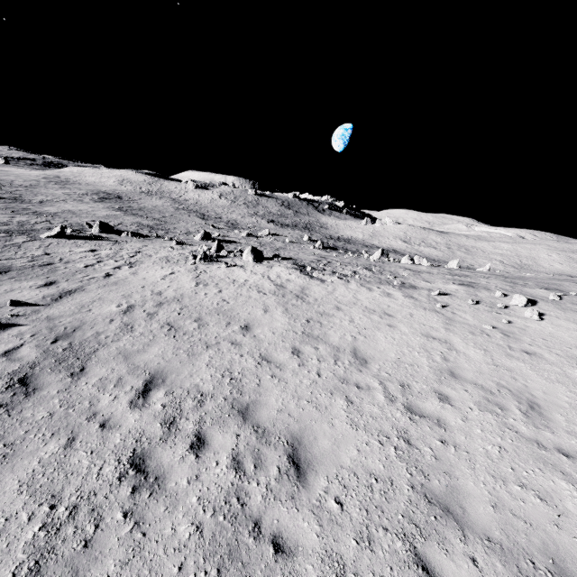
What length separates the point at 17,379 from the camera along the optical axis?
692 cm

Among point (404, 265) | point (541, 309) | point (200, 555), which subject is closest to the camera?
point (200, 555)

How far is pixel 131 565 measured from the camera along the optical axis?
3748 millimetres

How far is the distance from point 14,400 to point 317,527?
676 cm

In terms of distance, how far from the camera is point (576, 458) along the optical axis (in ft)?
18.5

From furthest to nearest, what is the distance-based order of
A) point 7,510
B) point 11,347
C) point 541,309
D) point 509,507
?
point 541,309 > point 11,347 > point 509,507 > point 7,510

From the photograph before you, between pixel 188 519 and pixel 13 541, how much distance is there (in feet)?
7.42

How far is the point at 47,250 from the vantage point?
20.6 m

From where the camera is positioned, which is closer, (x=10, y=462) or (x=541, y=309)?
(x=10, y=462)

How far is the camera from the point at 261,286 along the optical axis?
15.5 m

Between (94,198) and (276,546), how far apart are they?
74123 millimetres

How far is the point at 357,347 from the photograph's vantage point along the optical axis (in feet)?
31.1

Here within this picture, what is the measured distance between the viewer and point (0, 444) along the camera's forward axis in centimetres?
522

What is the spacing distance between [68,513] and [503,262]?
240 ft

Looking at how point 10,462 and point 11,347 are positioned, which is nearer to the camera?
point 10,462

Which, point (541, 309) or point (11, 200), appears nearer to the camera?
point (541, 309)

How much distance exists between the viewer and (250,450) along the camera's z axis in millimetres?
5547

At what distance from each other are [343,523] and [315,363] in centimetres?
430

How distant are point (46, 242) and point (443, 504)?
29635 mm

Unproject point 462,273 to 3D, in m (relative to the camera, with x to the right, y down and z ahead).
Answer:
(12.13, -1.04, 20.17)

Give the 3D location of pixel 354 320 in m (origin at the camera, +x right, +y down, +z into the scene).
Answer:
(2.62, 1.27, 11.42)

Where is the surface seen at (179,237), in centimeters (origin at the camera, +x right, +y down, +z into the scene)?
(-1317, -617, 3497)

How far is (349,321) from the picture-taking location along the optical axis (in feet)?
37.2
